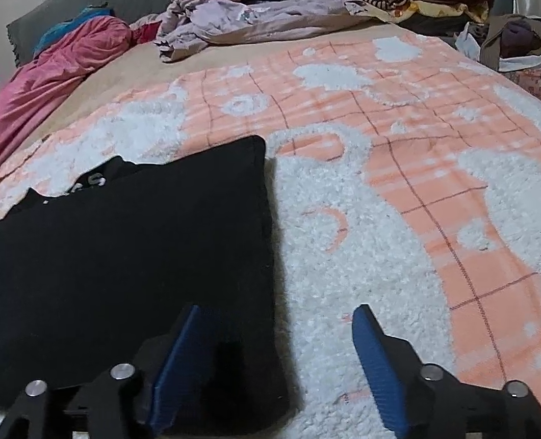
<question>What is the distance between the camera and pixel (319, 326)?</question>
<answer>14.7 centimetres</answer>
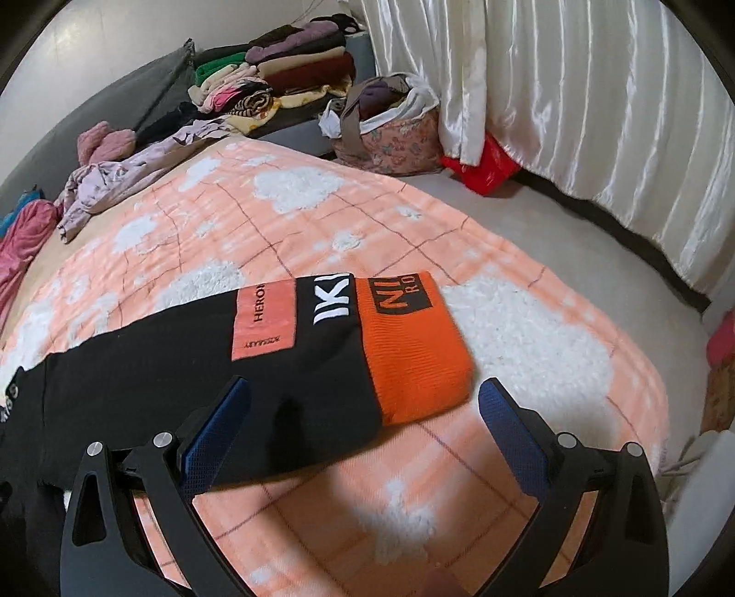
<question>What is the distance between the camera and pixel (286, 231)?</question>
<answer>22.0 centimetres</answer>
